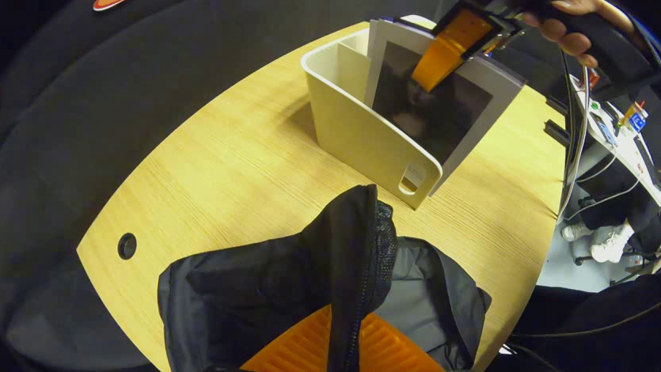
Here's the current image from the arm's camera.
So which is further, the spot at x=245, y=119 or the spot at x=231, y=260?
the spot at x=245, y=119
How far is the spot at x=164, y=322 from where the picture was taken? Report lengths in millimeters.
roughly 241 mm
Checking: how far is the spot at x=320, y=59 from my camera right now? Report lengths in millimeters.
roughly 325 mm
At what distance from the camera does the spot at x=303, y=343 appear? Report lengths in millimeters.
roughly 89 mm
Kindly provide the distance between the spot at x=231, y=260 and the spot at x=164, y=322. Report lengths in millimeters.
roughly 148 mm
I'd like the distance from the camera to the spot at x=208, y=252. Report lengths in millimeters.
roughly 317 mm
